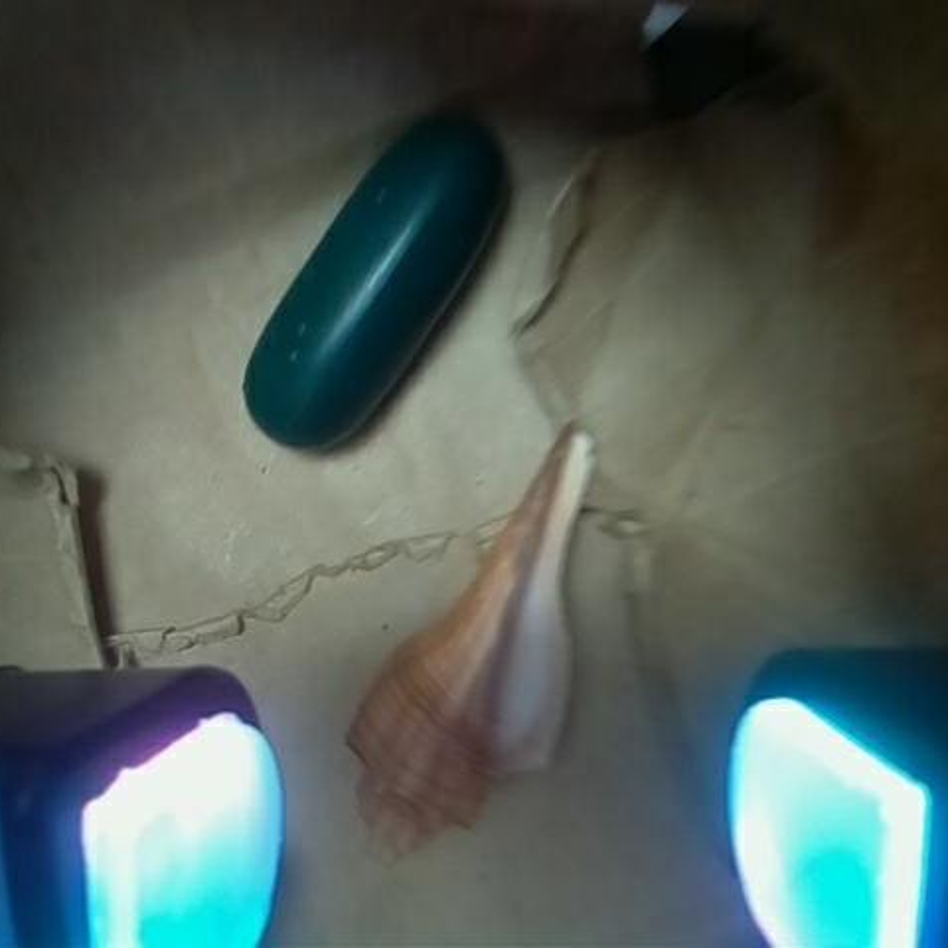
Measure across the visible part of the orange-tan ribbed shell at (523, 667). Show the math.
Physical size: about 3.0 cm
Opposite edges: (448, 611), (568, 701)
Size in pixels = sqrt((568 - 448)^2 + (701 - 611)^2) = 150 px
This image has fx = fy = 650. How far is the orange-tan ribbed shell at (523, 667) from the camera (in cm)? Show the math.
Depth = focal length * physical size / size in pixels = 650 * 3.0 / 150 = 13.0 cm
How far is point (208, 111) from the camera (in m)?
0.118
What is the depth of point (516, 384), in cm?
13.5
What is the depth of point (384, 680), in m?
0.131
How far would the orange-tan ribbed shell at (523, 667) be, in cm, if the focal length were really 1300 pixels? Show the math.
Depth = focal length * physical size / size in pixels = 1300 * 3.0 / 150 = 26.0 cm
